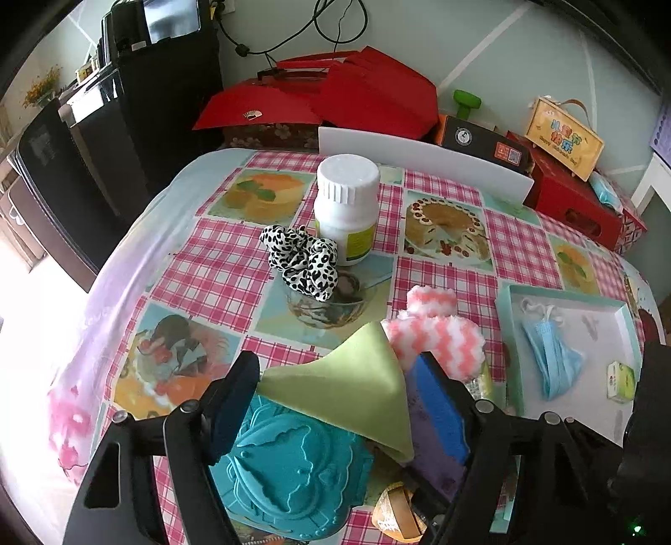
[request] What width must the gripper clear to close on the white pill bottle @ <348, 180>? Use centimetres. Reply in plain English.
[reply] 5.5 cm, roughly.
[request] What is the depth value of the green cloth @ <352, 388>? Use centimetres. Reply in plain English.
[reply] 10.9 cm.
